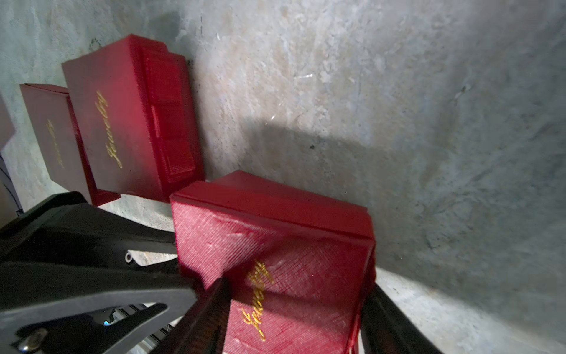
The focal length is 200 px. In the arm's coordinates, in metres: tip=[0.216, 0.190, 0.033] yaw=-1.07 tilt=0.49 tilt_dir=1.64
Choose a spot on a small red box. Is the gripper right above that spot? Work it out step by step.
Small red box: pixel (126, 81)
Spot straight below the gripper: (289, 288)
Error right in the image ≈ -0.097 m
Error up in the image ≈ 0.091 m
Image right, in the arm's axes = (cos(yaw), sin(yaw)) = (cos(-1.07), sin(-1.07)) = (0.480, -0.877)
Image up, in the arm's axes = (-sin(yaw), cos(yaw)) = (0.877, 0.480)
Move = error right · image right + error up · image up = -0.097 · (0.480, -0.877) + 0.091 · (0.877, 0.480) = (0.033, 0.129) m
Goal = tip + move = (0.216, 0.190) + (0.033, 0.129) = (0.249, 0.319) m
Length of the move = √(0.033² + 0.129²) = 0.133 m
Lined up (within 0.02 m)? 0.133 ≥ 0.02, so no
